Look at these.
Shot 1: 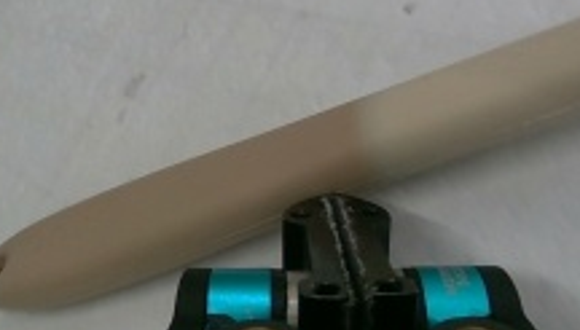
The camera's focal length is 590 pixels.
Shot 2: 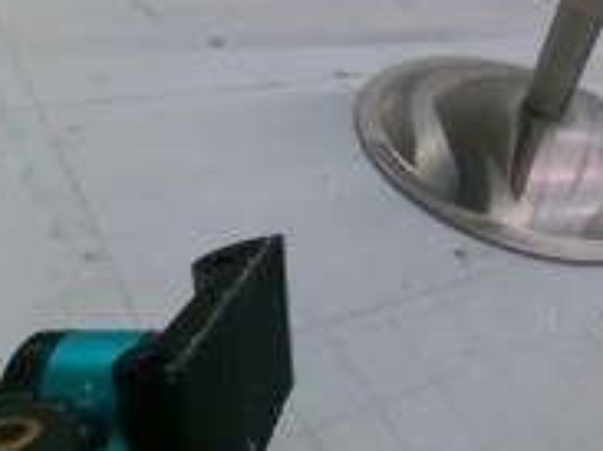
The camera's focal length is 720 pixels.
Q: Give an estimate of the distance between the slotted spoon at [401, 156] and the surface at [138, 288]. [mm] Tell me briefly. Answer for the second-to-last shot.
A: Straight line: 76 mm.
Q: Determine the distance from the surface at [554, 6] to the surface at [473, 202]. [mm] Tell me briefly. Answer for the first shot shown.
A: They're about 39 mm apart.
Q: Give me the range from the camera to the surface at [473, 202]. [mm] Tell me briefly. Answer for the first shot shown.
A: It's roughly 103 mm from the lens.
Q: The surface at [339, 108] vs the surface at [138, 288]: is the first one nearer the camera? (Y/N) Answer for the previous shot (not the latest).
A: Y
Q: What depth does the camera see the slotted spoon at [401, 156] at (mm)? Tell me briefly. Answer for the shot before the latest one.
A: Depth: 93 mm.
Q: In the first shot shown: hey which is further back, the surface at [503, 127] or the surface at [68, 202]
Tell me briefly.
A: The surface at [68, 202], I'd say.
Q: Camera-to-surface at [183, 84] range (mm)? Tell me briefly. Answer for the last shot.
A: Roughly 301 mm.
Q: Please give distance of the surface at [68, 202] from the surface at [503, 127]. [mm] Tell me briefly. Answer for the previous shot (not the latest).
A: The distance is about 123 mm.
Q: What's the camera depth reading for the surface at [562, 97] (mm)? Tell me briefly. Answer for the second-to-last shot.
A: That's 91 mm.
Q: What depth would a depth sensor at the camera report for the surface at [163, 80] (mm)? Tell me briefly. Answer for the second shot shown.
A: I'd estimate 300 mm.
